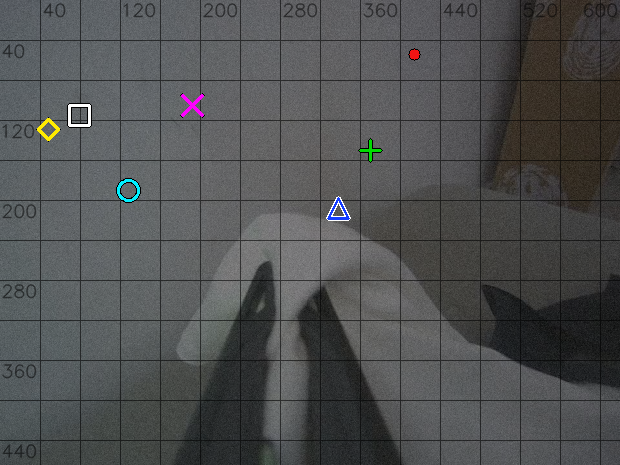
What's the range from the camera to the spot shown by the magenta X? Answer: Approximately 343 mm.
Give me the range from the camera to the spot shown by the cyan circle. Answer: Approximately 338 mm.
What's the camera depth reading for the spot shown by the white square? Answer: Approximately 282 mm.
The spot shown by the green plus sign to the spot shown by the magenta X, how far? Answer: Approximately 326 mm.
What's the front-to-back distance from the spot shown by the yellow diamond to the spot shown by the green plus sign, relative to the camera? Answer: Approximately 296 mm.
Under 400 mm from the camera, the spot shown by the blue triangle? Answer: Nope.
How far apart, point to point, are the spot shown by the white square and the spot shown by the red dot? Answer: Approximately 506 mm.
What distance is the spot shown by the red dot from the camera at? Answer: Approximately 534 mm.
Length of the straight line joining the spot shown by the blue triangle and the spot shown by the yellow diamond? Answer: Approximately 424 mm.
